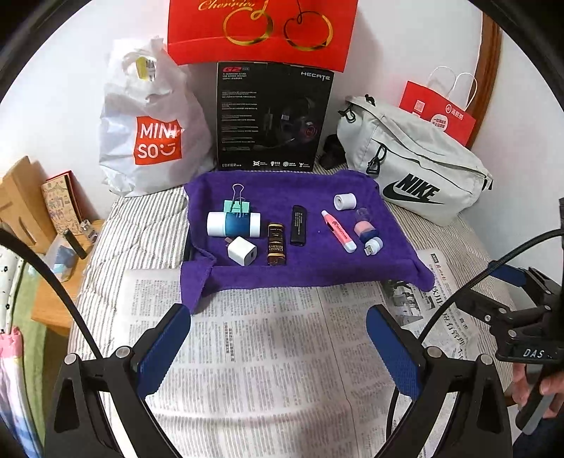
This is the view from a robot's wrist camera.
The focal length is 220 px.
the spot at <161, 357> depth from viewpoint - 7.2 centimetres
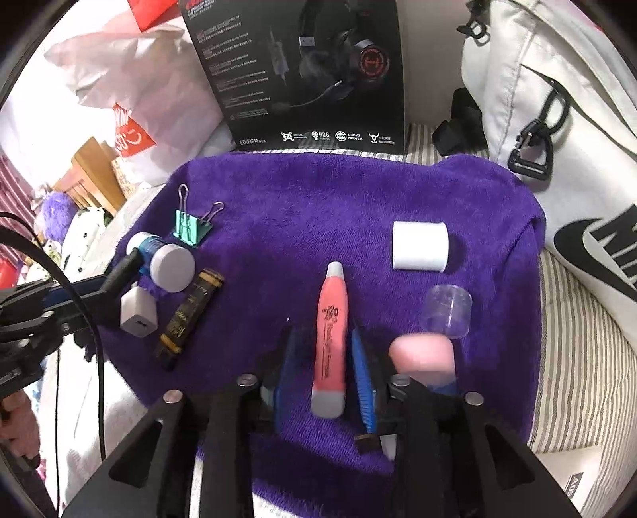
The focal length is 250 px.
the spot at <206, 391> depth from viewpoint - 12.8 centimetres
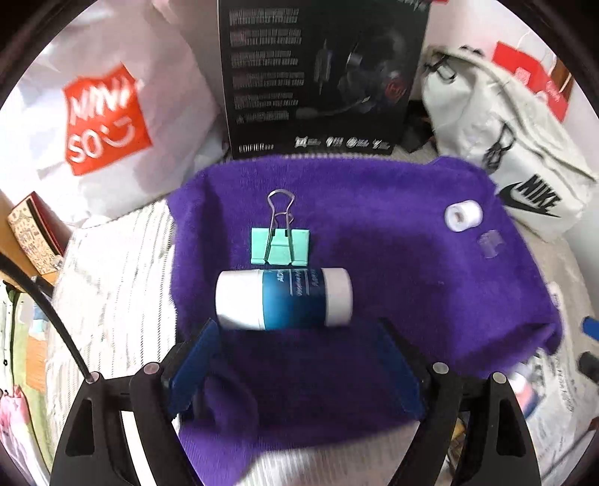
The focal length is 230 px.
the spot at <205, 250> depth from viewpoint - 15.0 centimetres
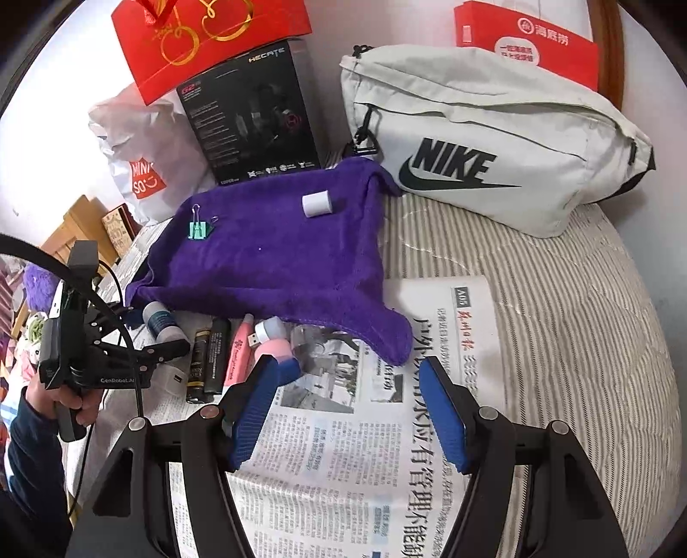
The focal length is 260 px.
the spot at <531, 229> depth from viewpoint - 24.4 centimetres
